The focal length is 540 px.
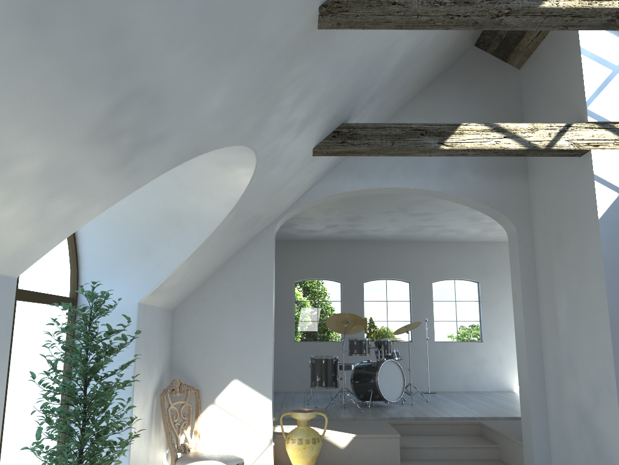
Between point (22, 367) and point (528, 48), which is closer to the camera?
point (22, 367)

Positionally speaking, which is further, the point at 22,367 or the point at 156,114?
the point at 22,367

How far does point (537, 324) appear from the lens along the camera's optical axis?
18.1 ft

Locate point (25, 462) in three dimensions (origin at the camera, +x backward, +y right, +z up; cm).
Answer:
(-360, -190, -154)

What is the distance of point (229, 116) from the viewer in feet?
9.25

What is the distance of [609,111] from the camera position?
15.1 feet

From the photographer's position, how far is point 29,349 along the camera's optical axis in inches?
144

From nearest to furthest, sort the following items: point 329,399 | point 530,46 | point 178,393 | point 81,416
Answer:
point 81,416
point 178,393
point 530,46
point 329,399

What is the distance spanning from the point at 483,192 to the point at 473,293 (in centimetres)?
550

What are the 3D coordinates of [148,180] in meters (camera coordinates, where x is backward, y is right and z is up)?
(-2.71, -0.81, 0.26)

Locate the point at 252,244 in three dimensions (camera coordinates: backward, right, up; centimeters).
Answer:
(-563, -60, -13)

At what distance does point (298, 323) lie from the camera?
10.7 meters

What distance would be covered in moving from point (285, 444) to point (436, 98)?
4.18 m

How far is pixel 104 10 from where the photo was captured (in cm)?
160

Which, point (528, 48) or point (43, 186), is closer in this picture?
point (43, 186)

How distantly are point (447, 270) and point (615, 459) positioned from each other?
6705 millimetres

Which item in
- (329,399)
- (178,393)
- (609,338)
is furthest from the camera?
(329,399)

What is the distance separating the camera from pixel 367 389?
814 centimetres

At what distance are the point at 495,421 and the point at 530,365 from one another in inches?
73.4

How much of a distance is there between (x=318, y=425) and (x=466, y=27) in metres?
5.19

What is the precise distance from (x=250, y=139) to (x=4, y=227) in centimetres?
156

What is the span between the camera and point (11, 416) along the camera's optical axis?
3.42 metres

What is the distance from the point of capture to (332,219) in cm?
888
